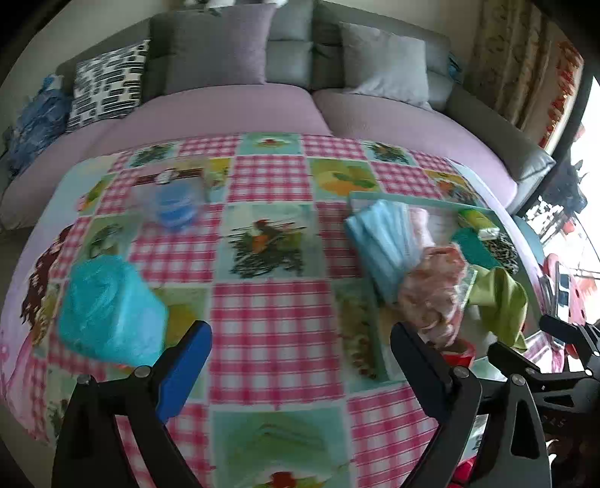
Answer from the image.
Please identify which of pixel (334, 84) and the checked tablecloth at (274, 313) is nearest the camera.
the checked tablecloth at (274, 313)
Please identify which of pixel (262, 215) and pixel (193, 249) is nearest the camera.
pixel (193, 249)
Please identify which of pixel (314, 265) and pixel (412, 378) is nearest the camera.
pixel (412, 378)
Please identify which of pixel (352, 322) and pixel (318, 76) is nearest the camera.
pixel (352, 322)
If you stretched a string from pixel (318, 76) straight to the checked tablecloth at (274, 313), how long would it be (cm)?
101.2 centimetres
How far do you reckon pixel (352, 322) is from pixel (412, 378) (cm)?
14.5 centimetres
